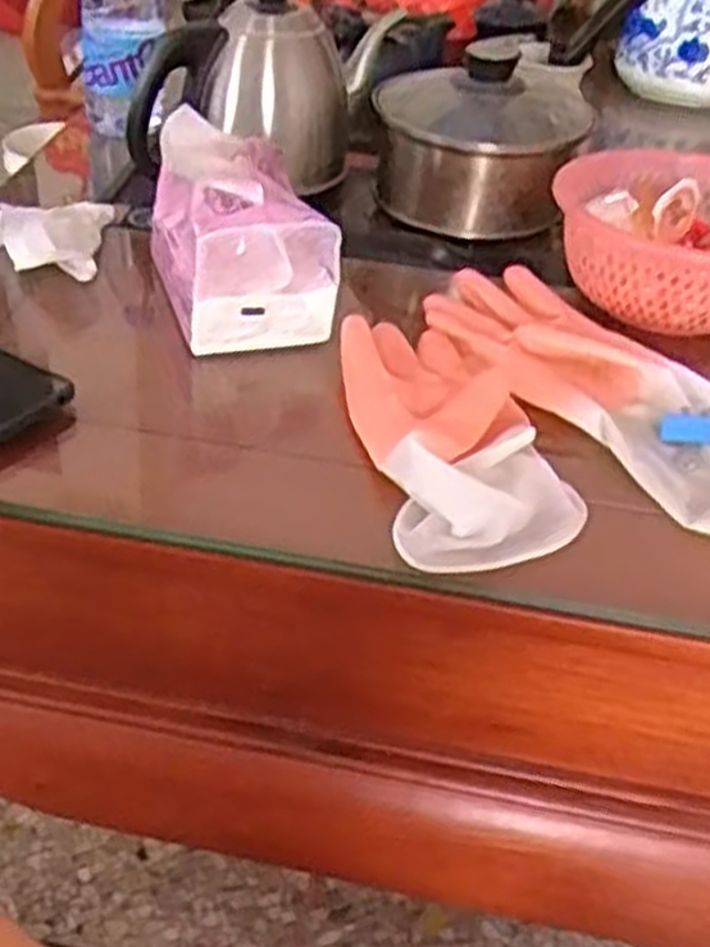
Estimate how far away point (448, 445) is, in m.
0.546
